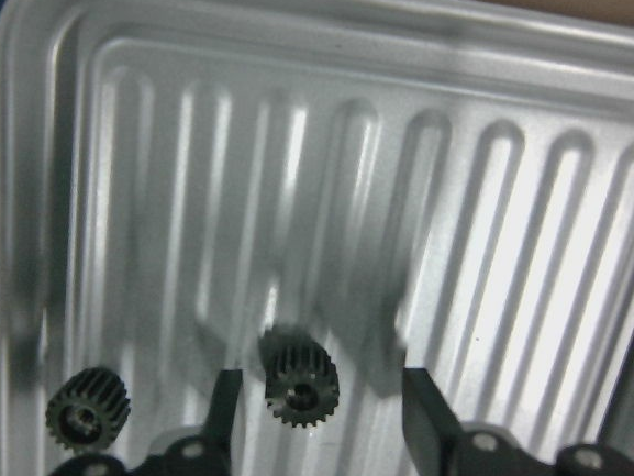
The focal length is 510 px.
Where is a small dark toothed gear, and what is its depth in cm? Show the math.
Position in the image: (88, 411)
Opposite edges: (64, 385), (116, 437)
Size in the image = √((116 - 64)² + (437 - 385)²) = 74 px
Real size ≈ 2.1 cm
Depth = focal length · real size / size in the image = 510 · 2.1 / 74 = 14.5 cm
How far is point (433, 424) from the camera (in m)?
0.12
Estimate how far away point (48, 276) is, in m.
0.15
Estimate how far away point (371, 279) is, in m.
0.15
